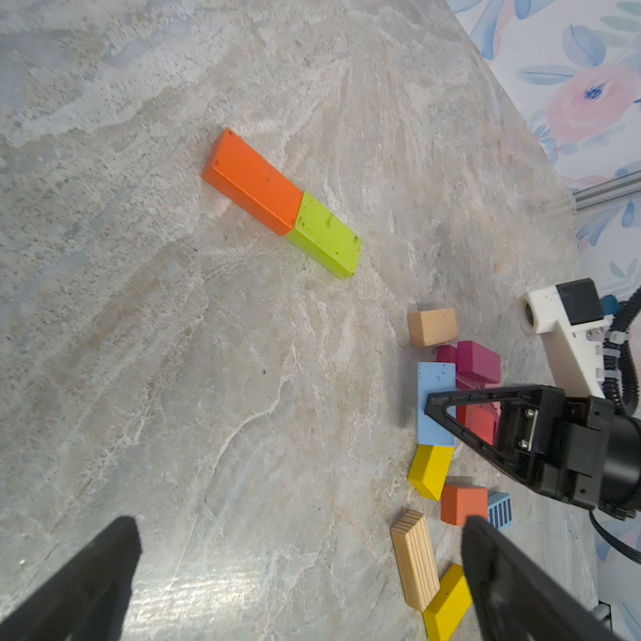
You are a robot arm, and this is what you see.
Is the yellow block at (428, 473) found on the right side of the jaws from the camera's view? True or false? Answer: True
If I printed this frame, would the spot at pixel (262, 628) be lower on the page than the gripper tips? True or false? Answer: True
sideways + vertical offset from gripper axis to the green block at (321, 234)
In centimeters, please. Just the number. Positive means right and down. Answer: 1.4, -2.9
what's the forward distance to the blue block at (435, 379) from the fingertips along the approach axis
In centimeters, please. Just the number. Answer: 19.0
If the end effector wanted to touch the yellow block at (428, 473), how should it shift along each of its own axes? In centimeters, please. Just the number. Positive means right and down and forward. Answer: 10.6, 14.8, 15.2
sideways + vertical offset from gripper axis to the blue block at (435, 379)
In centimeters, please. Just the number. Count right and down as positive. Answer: 11.4, 8.7
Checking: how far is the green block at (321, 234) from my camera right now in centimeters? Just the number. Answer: 24.7
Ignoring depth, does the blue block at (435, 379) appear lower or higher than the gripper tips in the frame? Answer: Higher
